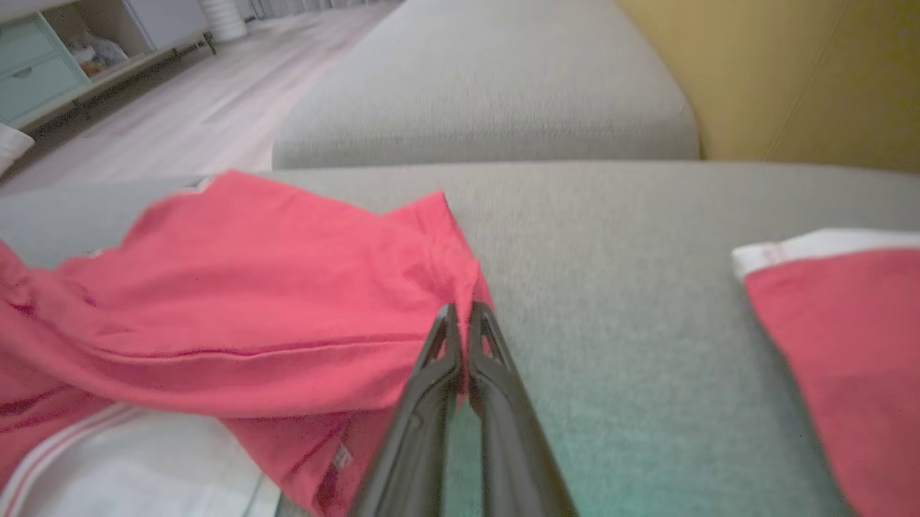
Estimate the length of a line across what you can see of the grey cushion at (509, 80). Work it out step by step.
Actual size ≈ 48.0 cm
Endpoints: (318, 85), (671, 76)
Apparent size = √((671 - 318)² + (85 - 76)²) = 353 px
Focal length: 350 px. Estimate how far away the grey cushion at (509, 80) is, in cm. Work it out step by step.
Depth = focal length × actual size / apparent size = 350 × 48.0 / 353 = 47.6 cm
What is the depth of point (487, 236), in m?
0.205
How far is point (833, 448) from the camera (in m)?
0.101
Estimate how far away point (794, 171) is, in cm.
24.7
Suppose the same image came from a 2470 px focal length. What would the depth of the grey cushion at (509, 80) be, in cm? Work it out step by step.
Depth = focal length × actual size / apparent size = 2470 × 48.0 / 353 = 335.9 cm
